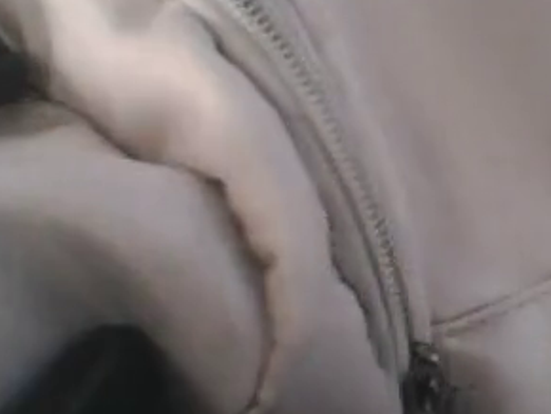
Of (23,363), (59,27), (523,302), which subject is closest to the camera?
(23,363)

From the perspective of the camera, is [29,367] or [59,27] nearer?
[29,367]

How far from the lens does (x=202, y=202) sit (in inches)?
4.85

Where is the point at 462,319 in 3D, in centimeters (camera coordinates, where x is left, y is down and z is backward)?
(-3.3, 2.0, -16.5)

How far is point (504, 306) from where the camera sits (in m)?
0.167

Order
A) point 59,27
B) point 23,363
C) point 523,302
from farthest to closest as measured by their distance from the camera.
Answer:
point 523,302 → point 59,27 → point 23,363

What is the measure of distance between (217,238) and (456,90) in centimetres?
7.6

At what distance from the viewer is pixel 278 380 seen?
12.6 centimetres

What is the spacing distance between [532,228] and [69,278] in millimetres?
94

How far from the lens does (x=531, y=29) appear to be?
0.601 ft

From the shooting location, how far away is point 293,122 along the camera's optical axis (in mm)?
133

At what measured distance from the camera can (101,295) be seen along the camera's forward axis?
0.387 ft

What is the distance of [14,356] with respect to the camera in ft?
0.359

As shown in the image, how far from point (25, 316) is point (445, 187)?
0.087 m

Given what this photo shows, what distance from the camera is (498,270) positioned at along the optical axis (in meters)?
0.170

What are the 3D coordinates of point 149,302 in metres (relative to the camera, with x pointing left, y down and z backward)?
(0.016, 0.012, -0.119)

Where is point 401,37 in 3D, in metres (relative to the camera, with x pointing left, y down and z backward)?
(-0.024, -0.033, -0.176)

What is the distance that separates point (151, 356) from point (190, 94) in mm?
34

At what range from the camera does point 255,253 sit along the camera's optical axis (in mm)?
126

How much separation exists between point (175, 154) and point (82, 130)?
1.4 cm

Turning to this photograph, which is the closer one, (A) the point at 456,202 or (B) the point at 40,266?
(B) the point at 40,266
